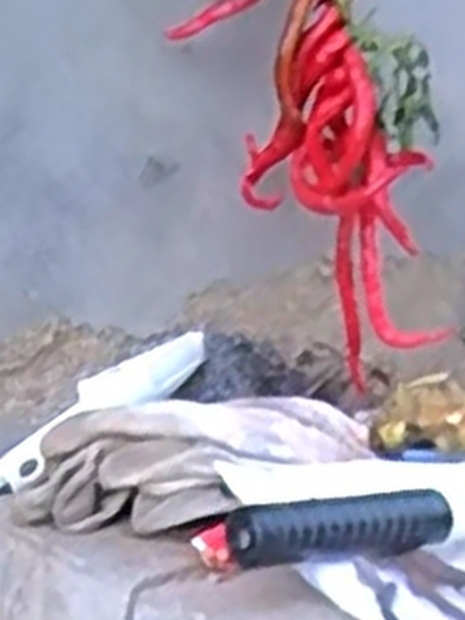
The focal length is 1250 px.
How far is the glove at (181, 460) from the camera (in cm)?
69.4
